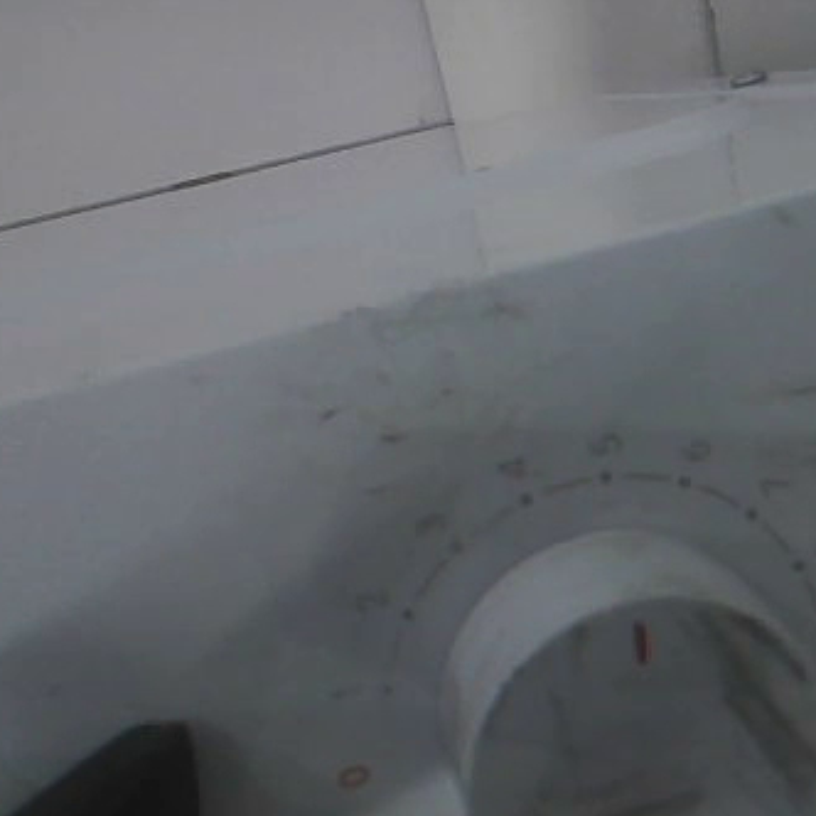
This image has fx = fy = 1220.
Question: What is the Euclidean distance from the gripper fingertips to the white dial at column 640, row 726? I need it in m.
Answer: 0.013 m

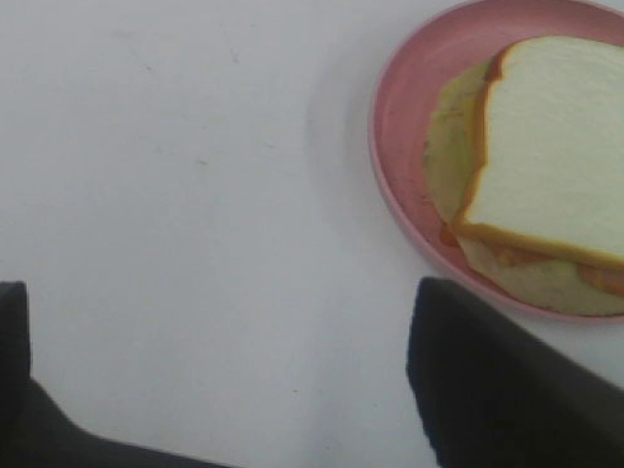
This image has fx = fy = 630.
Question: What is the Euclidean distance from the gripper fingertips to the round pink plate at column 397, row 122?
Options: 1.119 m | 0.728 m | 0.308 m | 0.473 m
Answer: 0.308 m

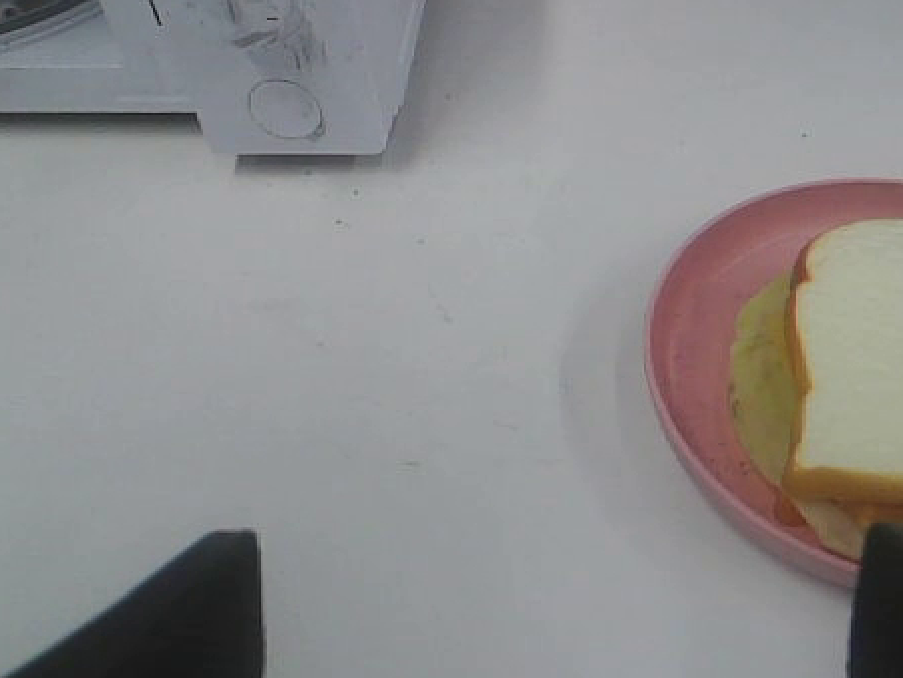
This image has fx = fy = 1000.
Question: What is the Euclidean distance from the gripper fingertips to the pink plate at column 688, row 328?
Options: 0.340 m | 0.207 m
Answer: 0.340 m

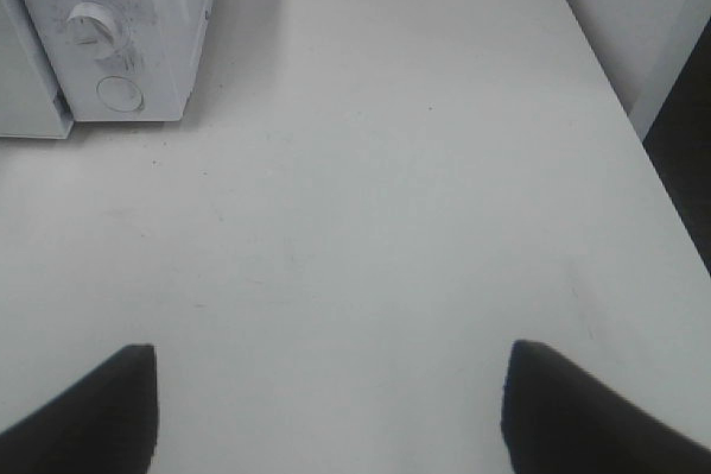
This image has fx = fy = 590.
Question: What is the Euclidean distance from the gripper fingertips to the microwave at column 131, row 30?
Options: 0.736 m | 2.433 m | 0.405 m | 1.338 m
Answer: 0.405 m

